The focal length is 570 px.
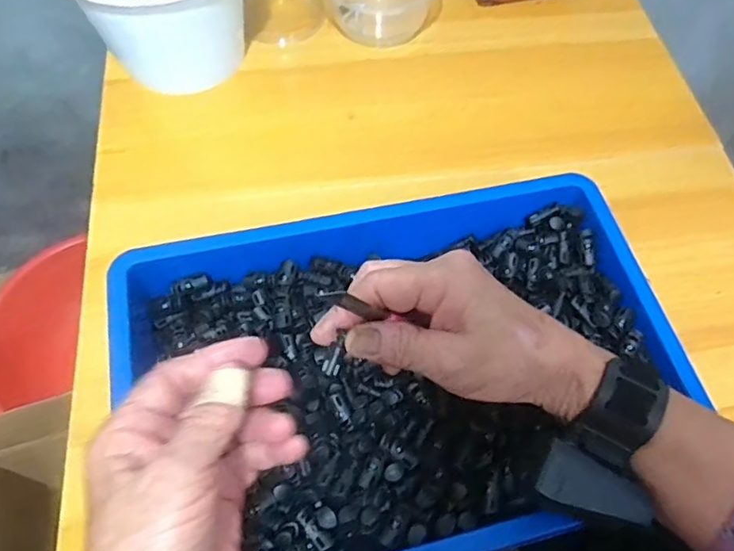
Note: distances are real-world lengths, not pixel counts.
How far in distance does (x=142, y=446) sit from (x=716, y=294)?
1.496 ft

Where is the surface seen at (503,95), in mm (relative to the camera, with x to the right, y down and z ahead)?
(142, -186, 587)

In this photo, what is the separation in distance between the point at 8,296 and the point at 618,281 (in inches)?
34.71

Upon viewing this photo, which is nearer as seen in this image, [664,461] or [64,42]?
[664,461]

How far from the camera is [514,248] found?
0.45 m

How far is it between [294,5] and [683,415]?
0.59 meters

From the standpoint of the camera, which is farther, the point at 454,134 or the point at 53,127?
the point at 53,127

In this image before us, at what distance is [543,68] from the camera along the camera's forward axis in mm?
601

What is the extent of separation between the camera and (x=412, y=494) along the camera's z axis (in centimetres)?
33.5

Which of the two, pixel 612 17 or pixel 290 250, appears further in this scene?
pixel 612 17

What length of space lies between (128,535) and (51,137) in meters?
0.75

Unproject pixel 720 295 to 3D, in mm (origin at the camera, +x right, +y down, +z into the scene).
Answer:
(306, 17, 468)

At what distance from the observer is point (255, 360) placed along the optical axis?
12.09 inches

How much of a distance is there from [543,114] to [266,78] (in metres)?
0.29

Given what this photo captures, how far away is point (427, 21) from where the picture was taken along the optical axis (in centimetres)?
65.0

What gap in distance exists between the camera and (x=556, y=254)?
0.44 metres

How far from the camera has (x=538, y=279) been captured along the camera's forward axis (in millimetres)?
443

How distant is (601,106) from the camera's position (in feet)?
1.89

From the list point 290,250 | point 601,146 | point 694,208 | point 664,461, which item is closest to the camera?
point 664,461

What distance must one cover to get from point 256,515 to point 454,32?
54.8 cm

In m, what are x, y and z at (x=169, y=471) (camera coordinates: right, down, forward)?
(-0.081, 0.081, 0.240)

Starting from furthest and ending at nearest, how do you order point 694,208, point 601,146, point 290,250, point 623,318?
point 601,146 → point 694,208 → point 290,250 → point 623,318

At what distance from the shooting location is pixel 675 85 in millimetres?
583
